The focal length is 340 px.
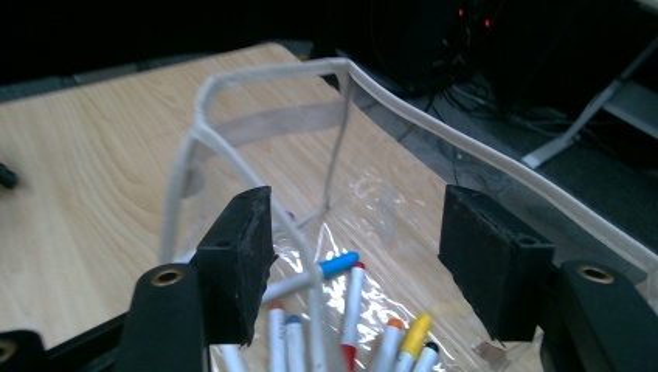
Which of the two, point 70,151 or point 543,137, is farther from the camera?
point 543,137

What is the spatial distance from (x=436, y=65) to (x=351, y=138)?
1.460 m

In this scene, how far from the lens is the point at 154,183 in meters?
0.406

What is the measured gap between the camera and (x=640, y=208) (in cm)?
150.7

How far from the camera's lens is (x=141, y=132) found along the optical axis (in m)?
0.456

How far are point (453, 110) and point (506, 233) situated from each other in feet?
6.196

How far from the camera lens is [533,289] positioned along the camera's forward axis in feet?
0.225

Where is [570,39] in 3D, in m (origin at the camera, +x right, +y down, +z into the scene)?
(1.180, -0.717, 1.631)

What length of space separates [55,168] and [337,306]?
0.368 m

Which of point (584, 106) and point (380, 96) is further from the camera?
point (584, 106)

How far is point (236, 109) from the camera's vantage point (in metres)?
0.518

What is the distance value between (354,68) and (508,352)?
31.4cm

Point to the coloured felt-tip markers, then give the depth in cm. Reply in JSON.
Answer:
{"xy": [353, 309], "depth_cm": 33.1}

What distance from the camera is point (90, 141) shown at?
0.432m

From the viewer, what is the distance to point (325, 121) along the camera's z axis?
0.958ft

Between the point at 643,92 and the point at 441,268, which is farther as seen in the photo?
the point at 643,92

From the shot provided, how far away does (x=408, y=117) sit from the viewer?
9.01 inches

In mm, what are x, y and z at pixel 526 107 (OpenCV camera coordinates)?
(1145, -454, 1933)
